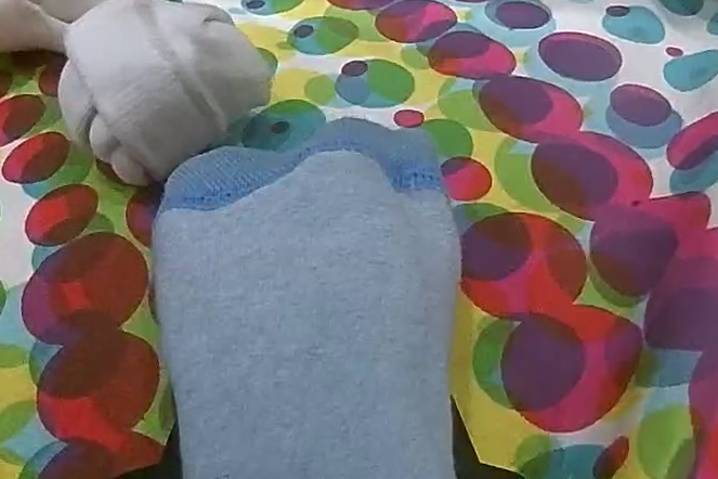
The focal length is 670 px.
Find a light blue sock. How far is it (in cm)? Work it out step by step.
Location: (308, 270)
Endpoints: (169, 370), (447, 362)
Size in pixels = √((447 − 169)² + (370 − 362)²) = 278 px
Physical size ≈ 4.2 cm
Depth = focal length × physical size / size in pixels = 670 × 4.2 / 278 = 10.1 cm
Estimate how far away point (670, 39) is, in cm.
20.4
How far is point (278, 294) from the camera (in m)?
0.10
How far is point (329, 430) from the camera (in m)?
0.08
